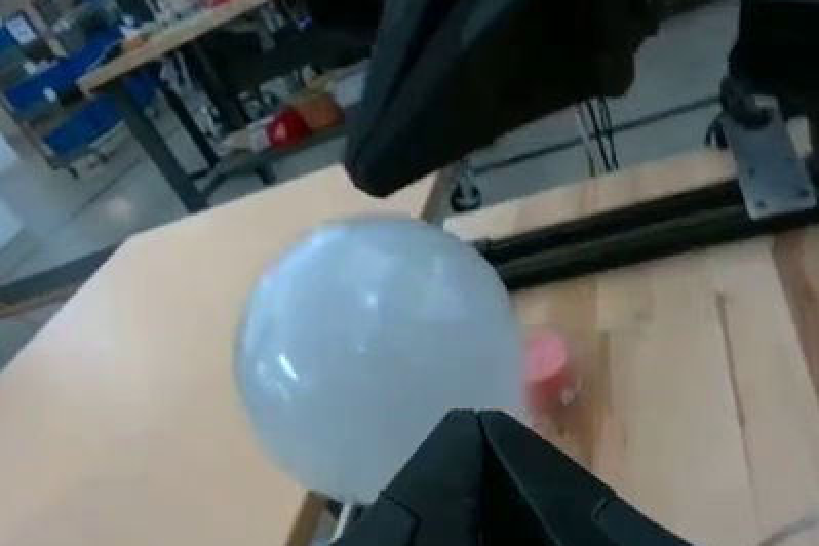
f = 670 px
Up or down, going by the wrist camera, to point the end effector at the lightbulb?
up

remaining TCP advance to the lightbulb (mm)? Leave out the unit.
9

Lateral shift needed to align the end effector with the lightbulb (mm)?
16 left

